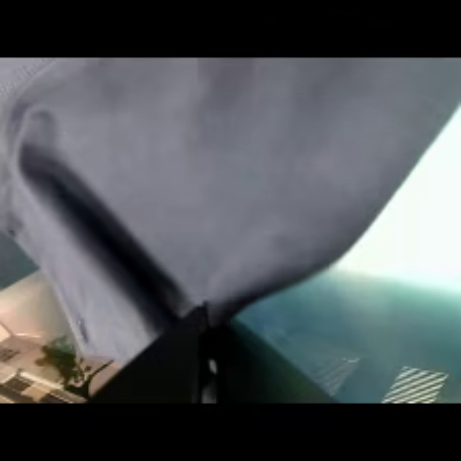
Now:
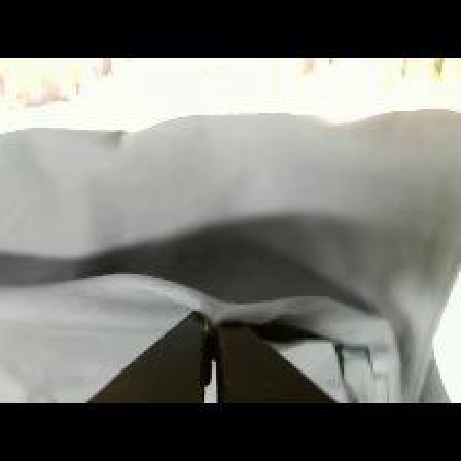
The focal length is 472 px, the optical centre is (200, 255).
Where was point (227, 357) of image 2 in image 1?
on the gripper
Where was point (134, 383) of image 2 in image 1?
on the gripper
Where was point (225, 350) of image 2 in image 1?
on the gripper
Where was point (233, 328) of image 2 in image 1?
on the gripper
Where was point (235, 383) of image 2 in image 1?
on the gripper
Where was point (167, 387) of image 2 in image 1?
on the gripper
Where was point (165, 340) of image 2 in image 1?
on the gripper
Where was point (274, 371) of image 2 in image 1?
on the gripper
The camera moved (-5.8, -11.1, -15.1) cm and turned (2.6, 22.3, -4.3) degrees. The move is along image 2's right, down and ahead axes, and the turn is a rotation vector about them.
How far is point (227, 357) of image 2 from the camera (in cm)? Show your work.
Match in image 1: it moves with the camera, so can't triangulate
Depth ≈ 14.8 cm
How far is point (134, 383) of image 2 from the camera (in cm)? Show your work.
Match in image 1: it moves with the camera, so can't triangulate
Depth ≈ 12.8 cm
